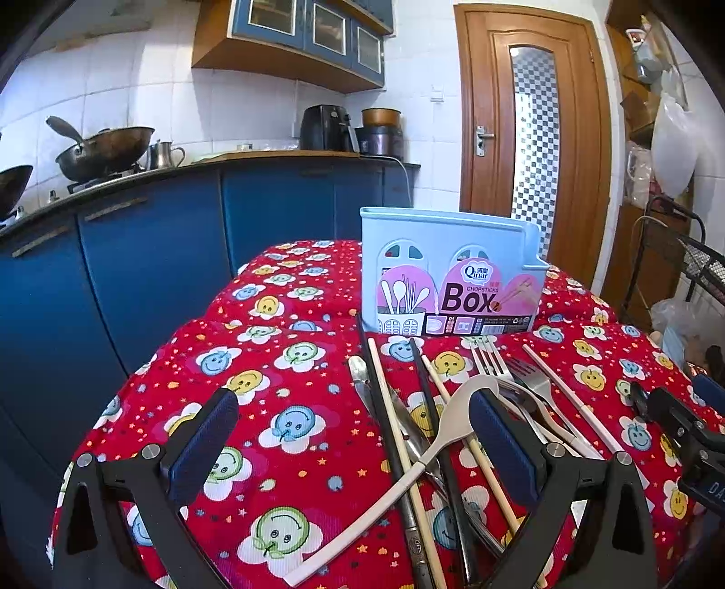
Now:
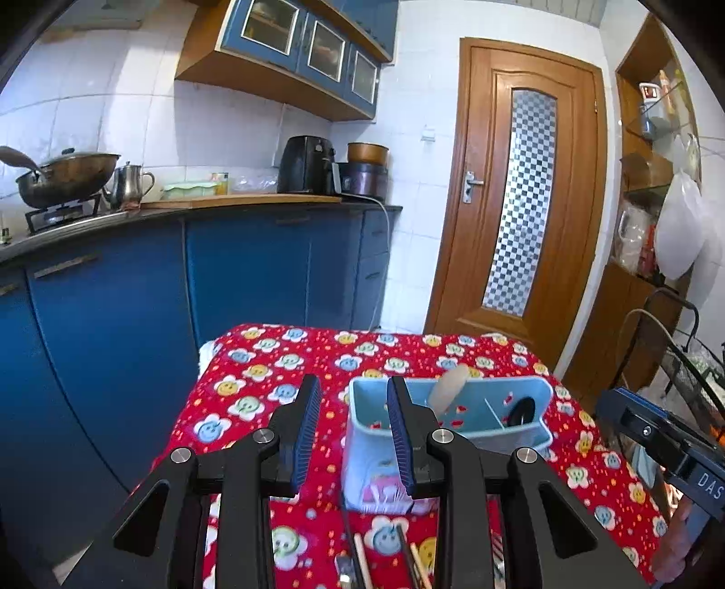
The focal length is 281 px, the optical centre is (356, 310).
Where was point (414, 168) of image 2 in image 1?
[427, 127]
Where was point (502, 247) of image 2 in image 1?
[519, 195]
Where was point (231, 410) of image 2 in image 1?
[266, 281]
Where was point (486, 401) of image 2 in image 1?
hidden
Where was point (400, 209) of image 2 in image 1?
[418, 166]
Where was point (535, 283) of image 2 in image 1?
[554, 228]
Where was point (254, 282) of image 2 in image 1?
[285, 227]
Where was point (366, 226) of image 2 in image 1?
[387, 181]
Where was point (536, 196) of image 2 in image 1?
[546, 144]
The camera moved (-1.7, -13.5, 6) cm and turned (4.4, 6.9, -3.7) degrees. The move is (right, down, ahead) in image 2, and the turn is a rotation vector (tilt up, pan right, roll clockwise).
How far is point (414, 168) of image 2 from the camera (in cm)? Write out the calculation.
Same point in image 1: (427, 127)
Lens distortion: too large to triangulate
Depth ~ 139.8 cm
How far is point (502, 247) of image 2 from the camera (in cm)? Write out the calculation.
Same point in image 1: (519, 195)
Lens distortion: too large to triangulate
Depth ~ 131.7 cm
